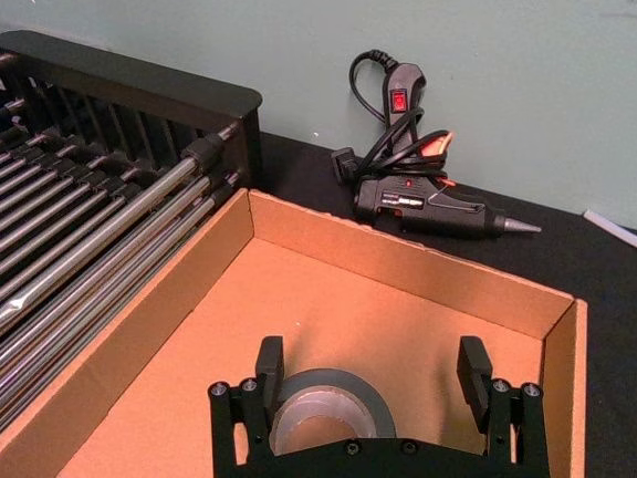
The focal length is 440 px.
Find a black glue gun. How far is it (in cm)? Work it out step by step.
Location: (426, 208)
Endpoints: (355, 214), (451, 142)
Size in the image = √((451 - 355)² + (214 - 142)²) = 120 px
Physical size ≈ 8.1 cm
Depth = focal length · physical size / size in the image = 440 · 8.1 / 120 = 29.7 cm
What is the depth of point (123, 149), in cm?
32.3
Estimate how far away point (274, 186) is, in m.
0.336
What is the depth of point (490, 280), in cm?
23.2
